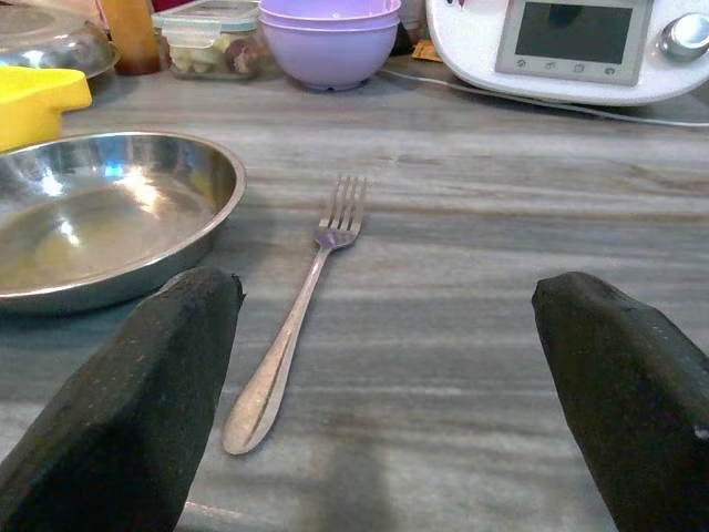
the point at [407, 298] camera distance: 20 cm
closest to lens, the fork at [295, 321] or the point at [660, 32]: the fork at [295, 321]
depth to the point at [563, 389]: 9 cm
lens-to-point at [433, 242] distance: 23 cm
